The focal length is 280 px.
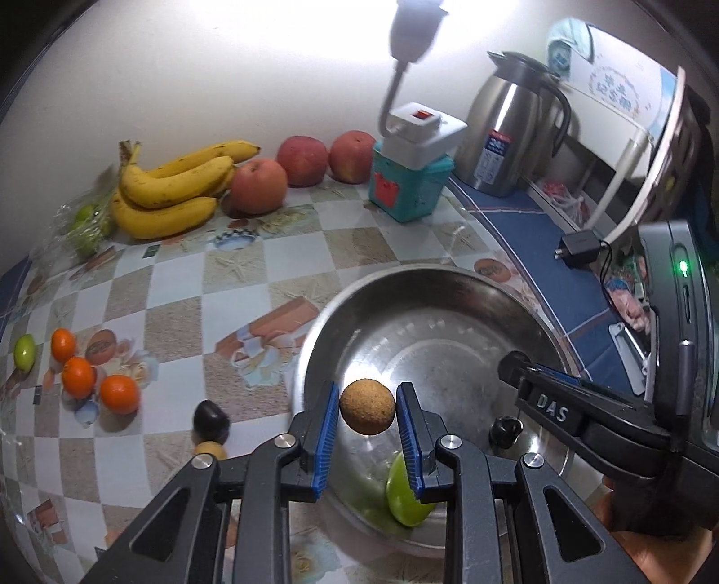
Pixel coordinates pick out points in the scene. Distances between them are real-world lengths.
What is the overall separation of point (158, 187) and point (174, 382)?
0.227 m

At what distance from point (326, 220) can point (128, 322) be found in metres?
0.247

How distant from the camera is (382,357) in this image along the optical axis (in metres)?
0.221

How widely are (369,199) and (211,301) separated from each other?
0.237 metres

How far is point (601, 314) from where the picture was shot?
0.293m

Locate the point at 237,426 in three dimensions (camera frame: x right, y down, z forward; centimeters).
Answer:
(-9.2, 8.1, 17.5)

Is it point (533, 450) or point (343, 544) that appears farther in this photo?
point (533, 450)

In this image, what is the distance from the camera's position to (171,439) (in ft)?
0.519

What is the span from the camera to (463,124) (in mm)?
254

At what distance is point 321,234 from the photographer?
0.290 m

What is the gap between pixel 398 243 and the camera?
0.299m

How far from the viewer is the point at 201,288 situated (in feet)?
0.763

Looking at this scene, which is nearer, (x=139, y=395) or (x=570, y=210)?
(x=139, y=395)

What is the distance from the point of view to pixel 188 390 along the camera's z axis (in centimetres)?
18.2

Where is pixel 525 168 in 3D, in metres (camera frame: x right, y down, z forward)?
(0.368, -0.337, 0.484)

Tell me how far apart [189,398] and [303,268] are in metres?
0.158

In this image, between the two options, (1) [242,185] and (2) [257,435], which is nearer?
(2) [257,435]

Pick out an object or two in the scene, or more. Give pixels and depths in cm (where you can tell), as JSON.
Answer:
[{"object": "counter", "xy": [179, 287], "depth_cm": 22.9}, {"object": "small green fruit", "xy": [25, 352]}, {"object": "steel kettle", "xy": [508, 135], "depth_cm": 32.4}, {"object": "steel bowl", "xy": [315, 342], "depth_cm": 18.6}, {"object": "yellowish fruit", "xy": [210, 449]}, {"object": "teal box", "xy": [407, 186], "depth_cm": 27.7}]
